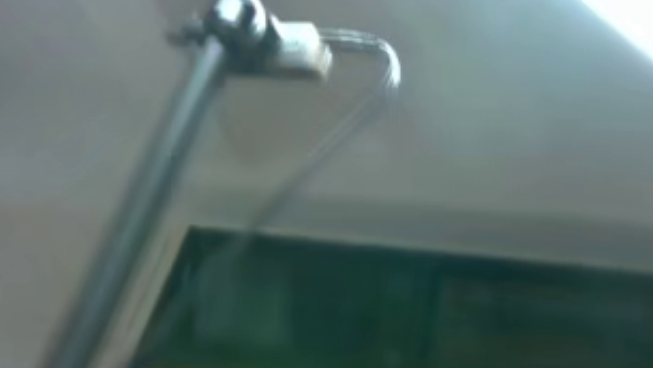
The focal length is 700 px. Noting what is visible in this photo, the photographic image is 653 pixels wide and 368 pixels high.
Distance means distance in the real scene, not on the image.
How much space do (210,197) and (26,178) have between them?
1.092m

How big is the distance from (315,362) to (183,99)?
3261 mm

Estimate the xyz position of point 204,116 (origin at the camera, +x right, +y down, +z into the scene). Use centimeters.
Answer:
(-6.4, -3.7, 39.5)

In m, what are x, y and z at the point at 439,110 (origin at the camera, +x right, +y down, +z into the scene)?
(0.503, -0.323, 3.020)

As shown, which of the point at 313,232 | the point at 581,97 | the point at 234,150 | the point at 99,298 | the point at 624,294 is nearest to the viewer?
the point at 99,298

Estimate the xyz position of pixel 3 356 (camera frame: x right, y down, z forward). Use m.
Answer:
(-1.613, 0.878, 3.798)

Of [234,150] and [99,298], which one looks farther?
[234,150]

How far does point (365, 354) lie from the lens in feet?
11.371

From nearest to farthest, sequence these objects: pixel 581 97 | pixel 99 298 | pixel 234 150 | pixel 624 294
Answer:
1. pixel 99 298
2. pixel 581 97
3. pixel 624 294
4. pixel 234 150

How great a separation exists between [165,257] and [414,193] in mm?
1532

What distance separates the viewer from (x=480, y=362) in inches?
128.88

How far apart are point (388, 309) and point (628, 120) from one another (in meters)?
1.567

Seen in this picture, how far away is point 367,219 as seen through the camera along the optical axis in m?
3.773

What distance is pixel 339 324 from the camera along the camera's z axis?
3610mm

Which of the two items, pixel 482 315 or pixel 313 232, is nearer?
pixel 482 315

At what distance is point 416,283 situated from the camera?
364.7 cm

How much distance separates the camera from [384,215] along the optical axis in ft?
12.114

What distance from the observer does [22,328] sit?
12.699 ft

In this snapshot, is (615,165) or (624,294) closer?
(615,165)

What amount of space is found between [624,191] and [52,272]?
119.88 inches

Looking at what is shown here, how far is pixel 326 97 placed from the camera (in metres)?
3.233

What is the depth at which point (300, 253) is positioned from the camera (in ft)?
13.005

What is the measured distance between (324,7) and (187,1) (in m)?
0.626
